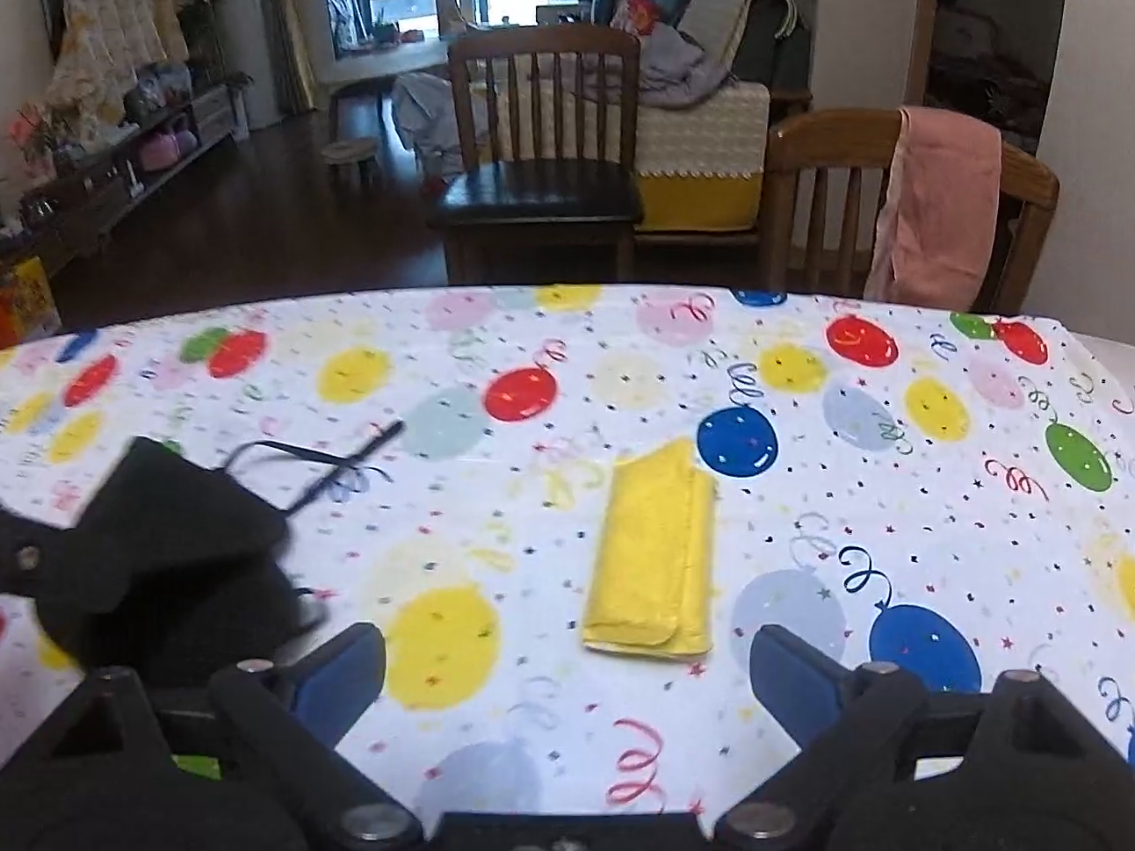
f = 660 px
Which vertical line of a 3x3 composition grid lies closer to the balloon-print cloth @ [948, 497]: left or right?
Right.
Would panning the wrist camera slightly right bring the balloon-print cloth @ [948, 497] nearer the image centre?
Yes.
